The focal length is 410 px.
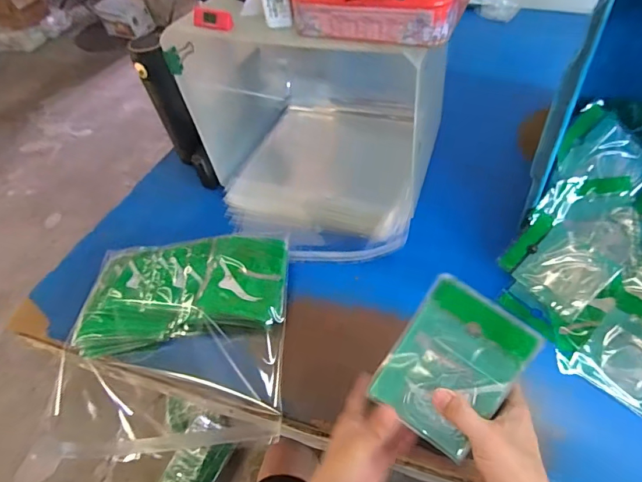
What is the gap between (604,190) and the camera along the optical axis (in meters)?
0.542

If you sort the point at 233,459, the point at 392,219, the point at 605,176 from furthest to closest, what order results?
the point at 233,459
the point at 392,219
the point at 605,176

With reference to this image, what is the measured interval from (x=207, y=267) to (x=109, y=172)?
1614 mm

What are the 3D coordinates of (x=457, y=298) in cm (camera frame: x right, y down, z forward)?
(12.8, 5.5, 36.6)

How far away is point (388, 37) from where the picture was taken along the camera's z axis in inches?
19.78

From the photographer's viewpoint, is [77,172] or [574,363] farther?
[77,172]

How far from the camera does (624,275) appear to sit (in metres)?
0.510

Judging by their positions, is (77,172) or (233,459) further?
(77,172)

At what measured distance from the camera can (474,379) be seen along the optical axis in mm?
358

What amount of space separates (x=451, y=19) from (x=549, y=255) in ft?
1.114

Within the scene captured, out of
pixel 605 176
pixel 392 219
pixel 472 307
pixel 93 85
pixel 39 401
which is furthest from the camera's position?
pixel 93 85

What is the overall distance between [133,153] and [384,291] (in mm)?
1805

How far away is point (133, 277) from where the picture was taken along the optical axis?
0.640m

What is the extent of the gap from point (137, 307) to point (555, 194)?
1.986 ft

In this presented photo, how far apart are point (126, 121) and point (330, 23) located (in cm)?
191.7

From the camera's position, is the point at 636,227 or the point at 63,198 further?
the point at 63,198

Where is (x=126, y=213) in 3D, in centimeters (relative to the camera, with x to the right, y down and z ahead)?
(-32.3, -4.2, 77.2)

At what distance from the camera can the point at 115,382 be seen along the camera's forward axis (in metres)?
0.628

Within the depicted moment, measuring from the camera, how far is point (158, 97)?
759 millimetres

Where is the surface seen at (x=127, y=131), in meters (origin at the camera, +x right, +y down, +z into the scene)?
(-0.873, -0.495, 2.130)

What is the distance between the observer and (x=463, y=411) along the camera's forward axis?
1.128 feet

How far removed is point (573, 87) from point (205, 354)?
22.28 inches

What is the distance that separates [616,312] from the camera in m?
0.491
